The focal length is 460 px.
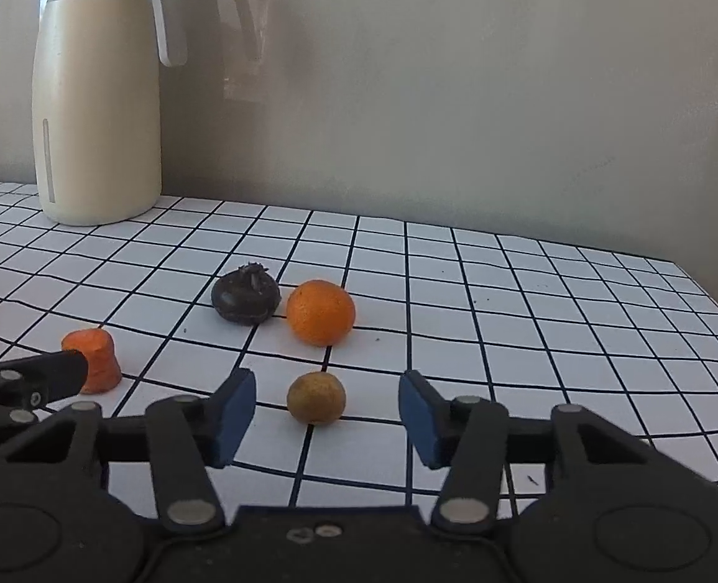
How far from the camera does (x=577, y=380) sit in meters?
0.265

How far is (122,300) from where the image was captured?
289mm

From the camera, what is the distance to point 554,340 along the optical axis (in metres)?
0.304

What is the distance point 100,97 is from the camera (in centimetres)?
33.3

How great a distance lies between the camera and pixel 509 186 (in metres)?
0.476

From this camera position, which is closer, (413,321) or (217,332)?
(217,332)

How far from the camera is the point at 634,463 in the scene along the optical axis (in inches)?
2.77

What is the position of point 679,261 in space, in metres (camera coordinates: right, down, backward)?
(0.414, -0.032, -0.495)

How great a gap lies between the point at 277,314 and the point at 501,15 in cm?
36.5

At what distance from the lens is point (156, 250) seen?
0.356 m

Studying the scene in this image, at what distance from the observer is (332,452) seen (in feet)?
0.669

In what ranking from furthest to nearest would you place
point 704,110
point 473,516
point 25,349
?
point 704,110 → point 25,349 → point 473,516

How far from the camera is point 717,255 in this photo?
48.5 centimetres

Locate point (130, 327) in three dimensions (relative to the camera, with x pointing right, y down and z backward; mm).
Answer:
(-141, 24, -264)

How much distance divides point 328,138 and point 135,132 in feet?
0.651

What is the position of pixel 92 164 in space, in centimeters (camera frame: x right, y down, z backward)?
(-23.7, -11.2, -35.5)

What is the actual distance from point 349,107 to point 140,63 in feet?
0.703

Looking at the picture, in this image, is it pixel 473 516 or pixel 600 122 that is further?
pixel 600 122

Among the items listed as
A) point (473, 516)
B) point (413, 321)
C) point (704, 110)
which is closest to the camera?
point (473, 516)

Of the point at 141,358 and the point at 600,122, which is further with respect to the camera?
the point at 600,122

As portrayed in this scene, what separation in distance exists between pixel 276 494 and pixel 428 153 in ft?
1.260

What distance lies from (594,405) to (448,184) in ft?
0.989

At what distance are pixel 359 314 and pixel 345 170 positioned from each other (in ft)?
0.739
